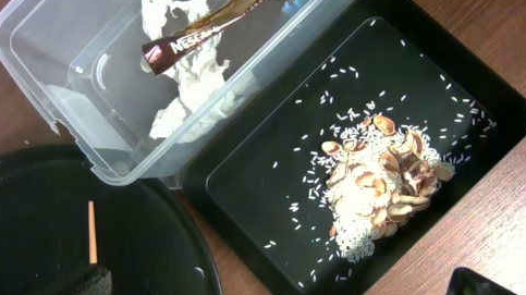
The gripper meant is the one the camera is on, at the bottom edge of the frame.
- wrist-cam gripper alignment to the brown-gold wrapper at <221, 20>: 56 mm to the left; 47 mm up
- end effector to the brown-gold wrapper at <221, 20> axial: 297 mm
